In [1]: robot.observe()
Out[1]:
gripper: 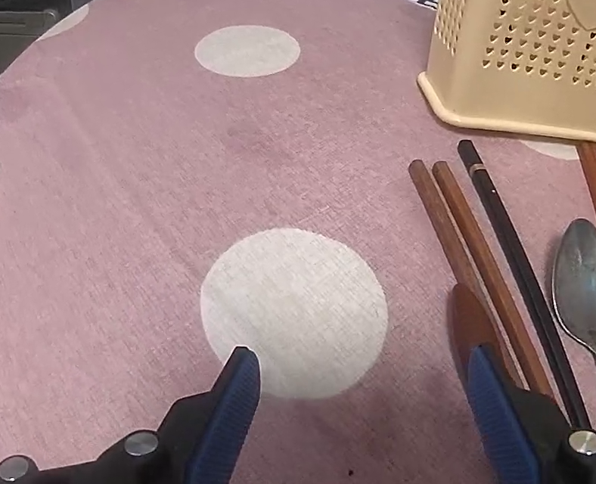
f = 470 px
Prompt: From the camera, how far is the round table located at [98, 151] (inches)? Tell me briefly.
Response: Approximately 8.4 inches.

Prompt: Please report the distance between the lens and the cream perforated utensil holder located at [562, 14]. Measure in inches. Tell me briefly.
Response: Roughly 7.1 inches from the viewpoint.

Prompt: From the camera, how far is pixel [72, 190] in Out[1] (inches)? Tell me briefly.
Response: It's 7.8 inches away.

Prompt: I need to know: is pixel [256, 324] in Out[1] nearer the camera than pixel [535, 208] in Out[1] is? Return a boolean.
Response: true

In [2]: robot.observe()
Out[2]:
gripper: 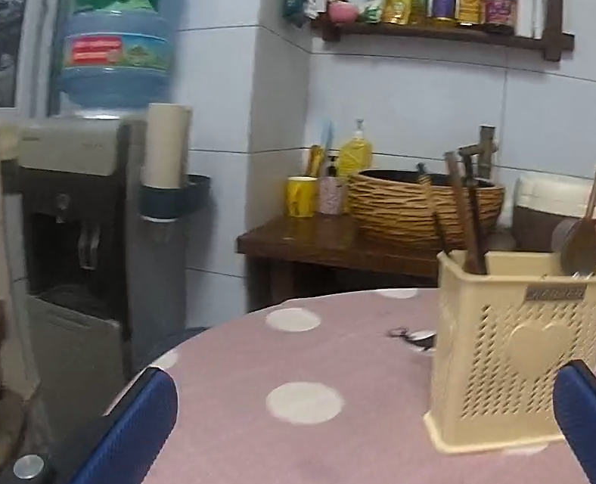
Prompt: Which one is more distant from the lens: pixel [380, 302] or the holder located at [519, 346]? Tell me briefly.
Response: Pixel [380, 302] is further away.

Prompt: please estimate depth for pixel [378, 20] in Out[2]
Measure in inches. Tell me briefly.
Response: Depth: 46.3 inches.

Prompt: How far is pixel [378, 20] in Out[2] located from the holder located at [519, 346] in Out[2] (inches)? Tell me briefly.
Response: 44.0 inches

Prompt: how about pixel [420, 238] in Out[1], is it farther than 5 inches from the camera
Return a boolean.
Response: true

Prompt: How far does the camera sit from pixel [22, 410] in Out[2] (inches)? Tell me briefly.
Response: Close to 20.8 inches.

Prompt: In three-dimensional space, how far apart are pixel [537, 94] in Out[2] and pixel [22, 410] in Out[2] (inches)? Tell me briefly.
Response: They're about 55.3 inches apart.

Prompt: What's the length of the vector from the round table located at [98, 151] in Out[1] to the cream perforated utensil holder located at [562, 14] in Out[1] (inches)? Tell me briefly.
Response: About 9.4 inches.

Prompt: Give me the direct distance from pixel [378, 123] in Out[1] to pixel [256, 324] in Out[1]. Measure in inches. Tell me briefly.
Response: Just about 5.2 inches.

